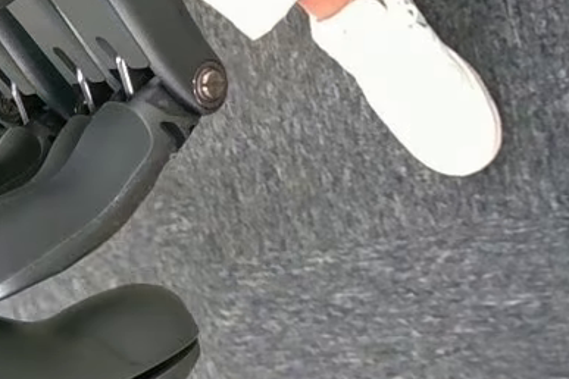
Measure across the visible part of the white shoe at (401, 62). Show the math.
Real size: about 8.2 cm
Endpoints: (364, 90), (436, 37)
Size in the image = sqrt((436 - 364)^2 + (90 - 37)^2) = 89 px
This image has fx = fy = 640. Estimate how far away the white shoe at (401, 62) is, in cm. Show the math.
Depth = focal length * real size / size in the image = 640 * 8.2 / 89 = 59.0 cm
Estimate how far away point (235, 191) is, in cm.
77.2
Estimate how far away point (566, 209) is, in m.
0.575
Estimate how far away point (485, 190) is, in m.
0.614
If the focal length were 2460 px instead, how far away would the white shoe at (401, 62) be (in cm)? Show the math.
Depth = focal length * real size / size in the image = 2460 * 8.2 / 89 = 226.7 cm
